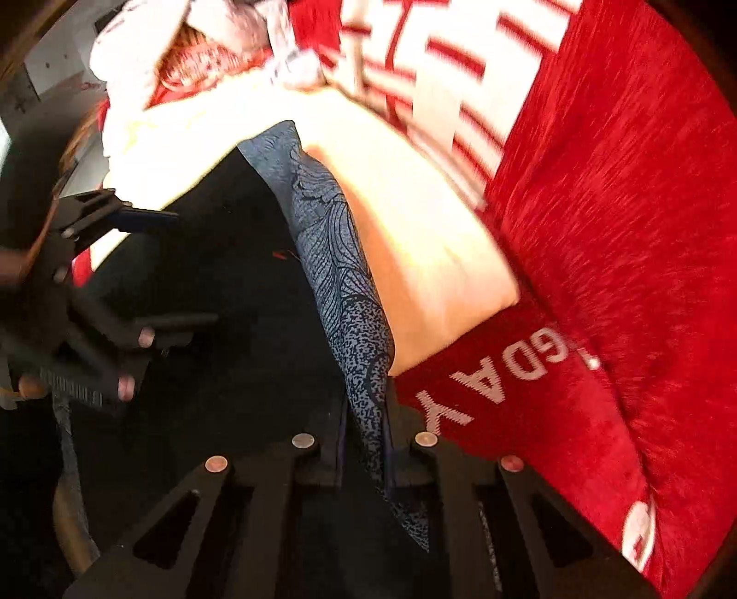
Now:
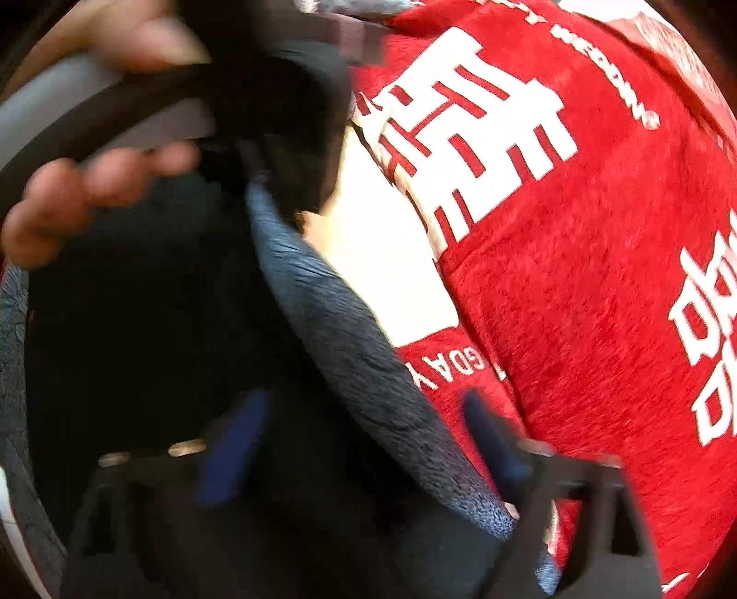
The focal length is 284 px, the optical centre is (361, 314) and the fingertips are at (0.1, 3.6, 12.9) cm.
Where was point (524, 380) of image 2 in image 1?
[620, 373]
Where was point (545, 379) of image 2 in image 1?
[650, 368]
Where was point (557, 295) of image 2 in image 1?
[650, 229]
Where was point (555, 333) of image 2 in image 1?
[662, 292]
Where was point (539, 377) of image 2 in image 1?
[643, 367]
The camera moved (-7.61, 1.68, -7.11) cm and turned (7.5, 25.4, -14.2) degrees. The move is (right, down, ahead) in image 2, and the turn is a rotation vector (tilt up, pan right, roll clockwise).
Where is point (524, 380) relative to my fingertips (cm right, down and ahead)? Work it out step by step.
Match in image 1: (620, 373)
Lens distortion: too large to triangulate
Depth by eye ≈ 28.5 cm
Right of the camera ≈ 18.9 cm
Down from the camera ≈ 7.7 cm
From the fingertips = (right, down, depth) - fingertips = (18.9, 7.7, 28.5) - (0.1, 3.6, 12.9) = (18.8, 4.1, 15.6) cm
Between the fingers? no
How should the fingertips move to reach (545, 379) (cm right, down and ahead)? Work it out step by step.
Match in image 1: (650, 368)
Lens distortion: too large to triangulate
Depth by eye ≈ 26.7 cm
Right of the camera ≈ 20.8 cm
Down from the camera ≈ 7.4 cm
From the fingertips = (right, down, depth) - fingertips = (20.8, 7.4, 26.7) - (0.1, 3.6, 12.9) = (20.7, 3.8, 13.8) cm
Between the fingers? no
